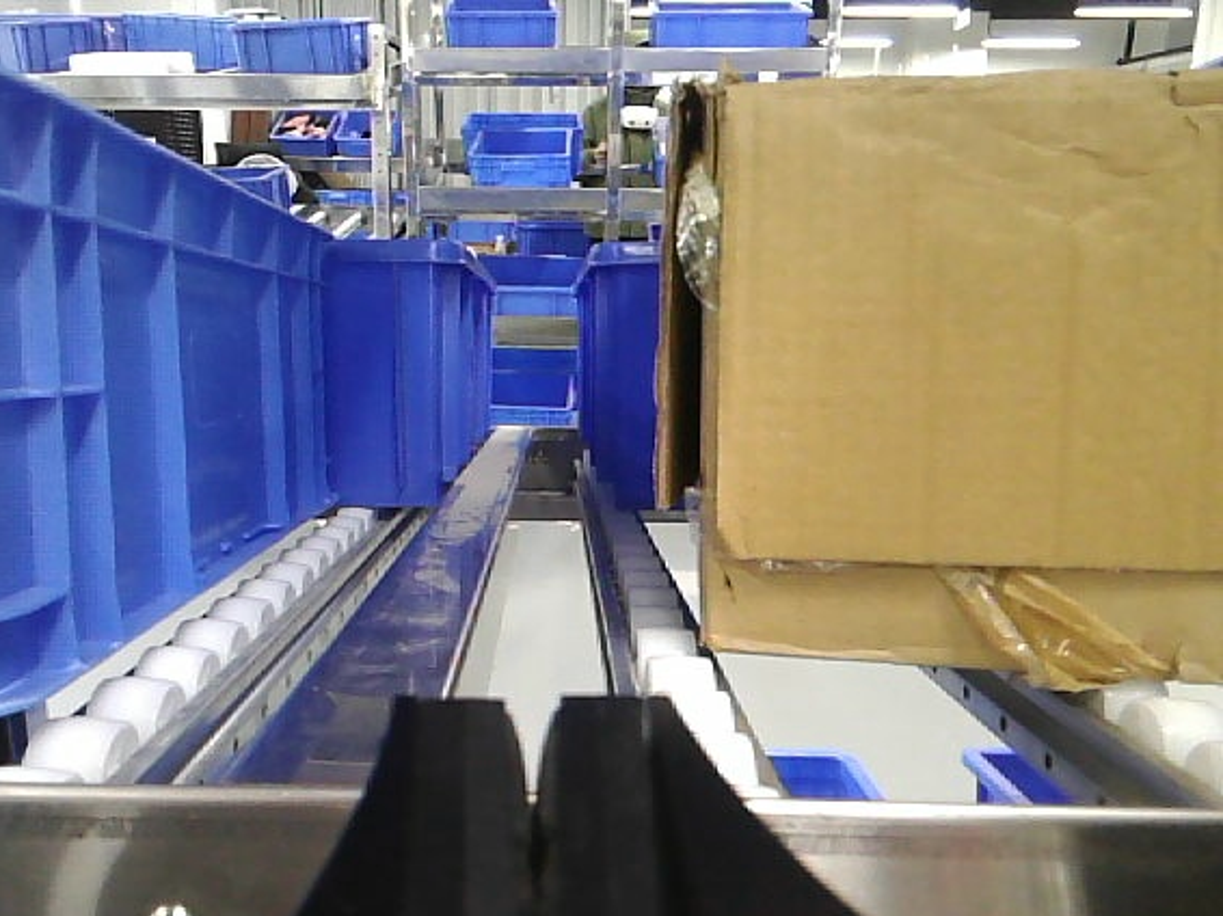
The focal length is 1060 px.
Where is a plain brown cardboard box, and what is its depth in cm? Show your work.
Position in the image: (943, 346)
Endpoints: (939, 78), (939, 664)
Apparent span = 664 - 78 = 586 px
True span ≈ 18.7 cm
Distance = focal length * true span / apparent span = 1060 * 18.7 / 586 = 33.8 cm
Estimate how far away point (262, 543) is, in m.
0.506
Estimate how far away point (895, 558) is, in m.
0.347
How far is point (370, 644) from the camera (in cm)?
39.2
